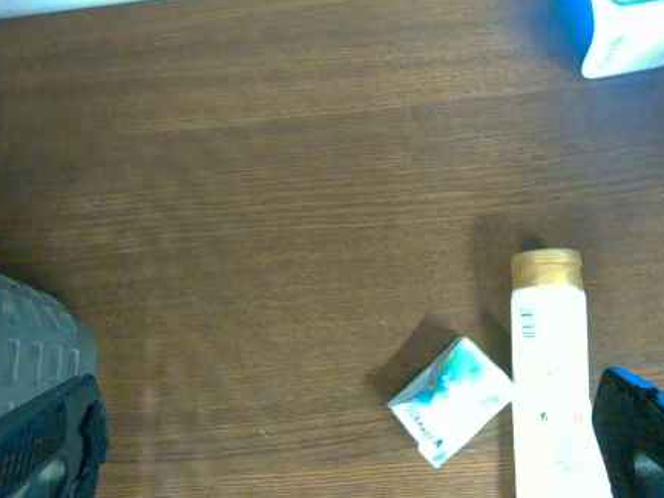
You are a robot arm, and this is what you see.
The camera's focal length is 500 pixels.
Is the tan cap at (546, 267) at a distance of less than 160 mm from the tips of the gripper fingers? -> No
how far left-right is the small green tissue packet at (459, 393) relative to the hand -> 72 mm right
How far does the hand need to go straight ahead to be even with the small green tissue packet at (459, 393)? -> 179 mm
